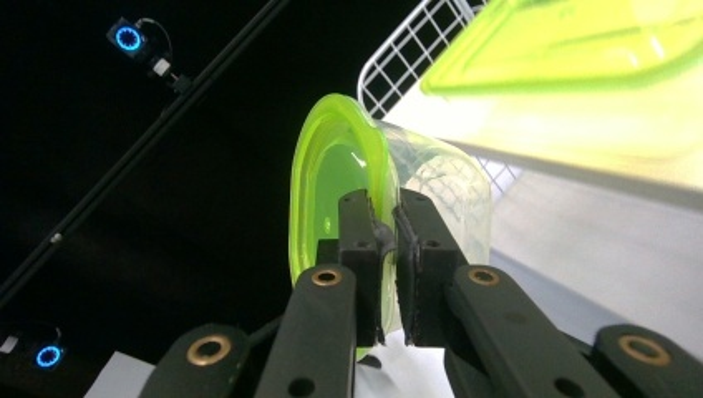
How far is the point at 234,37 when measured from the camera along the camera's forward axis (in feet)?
3.473

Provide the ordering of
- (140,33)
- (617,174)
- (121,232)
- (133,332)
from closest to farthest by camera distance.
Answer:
(617,174) < (140,33) < (121,232) < (133,332)

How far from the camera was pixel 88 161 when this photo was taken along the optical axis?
1021mm

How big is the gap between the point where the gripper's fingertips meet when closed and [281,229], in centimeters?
121.4

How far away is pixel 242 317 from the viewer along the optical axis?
1.318 meters

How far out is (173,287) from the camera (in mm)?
1203

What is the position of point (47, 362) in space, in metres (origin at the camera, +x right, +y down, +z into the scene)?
(-0.963, 0.520, 1.137)

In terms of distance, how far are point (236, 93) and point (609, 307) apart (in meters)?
1.073

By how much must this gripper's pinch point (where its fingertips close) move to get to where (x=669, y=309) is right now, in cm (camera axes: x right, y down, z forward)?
(22.7, 7.5, 15.3)

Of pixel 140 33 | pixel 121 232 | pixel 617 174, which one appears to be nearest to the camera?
pixel 617 174

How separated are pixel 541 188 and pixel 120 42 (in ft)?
3.492

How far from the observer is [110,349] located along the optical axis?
3.926ft

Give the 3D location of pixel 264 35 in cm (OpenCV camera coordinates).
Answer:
(-26.1, -49.3, 108.5)

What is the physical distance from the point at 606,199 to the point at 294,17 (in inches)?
40.28

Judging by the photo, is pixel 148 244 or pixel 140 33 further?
pixel 148 244

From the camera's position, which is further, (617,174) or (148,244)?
(148,244)

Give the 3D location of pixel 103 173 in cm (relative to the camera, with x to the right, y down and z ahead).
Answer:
(-71.8, -7.3, 104.0)

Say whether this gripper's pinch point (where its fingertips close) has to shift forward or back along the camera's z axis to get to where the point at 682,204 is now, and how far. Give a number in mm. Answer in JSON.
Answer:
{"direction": "forward", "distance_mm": 24}

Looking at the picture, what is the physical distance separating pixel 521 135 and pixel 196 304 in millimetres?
1280

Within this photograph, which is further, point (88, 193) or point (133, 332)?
point (133, 332)

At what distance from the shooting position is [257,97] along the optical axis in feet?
3.729

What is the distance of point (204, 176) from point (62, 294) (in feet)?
1.823

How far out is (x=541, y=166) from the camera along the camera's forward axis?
0.192 metres

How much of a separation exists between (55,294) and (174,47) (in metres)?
0.826

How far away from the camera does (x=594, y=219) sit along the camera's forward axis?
348 millimetres

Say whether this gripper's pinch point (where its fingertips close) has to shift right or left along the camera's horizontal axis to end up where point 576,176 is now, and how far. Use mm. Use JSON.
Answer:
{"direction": "right", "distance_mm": 101}

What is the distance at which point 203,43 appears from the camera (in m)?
1.043
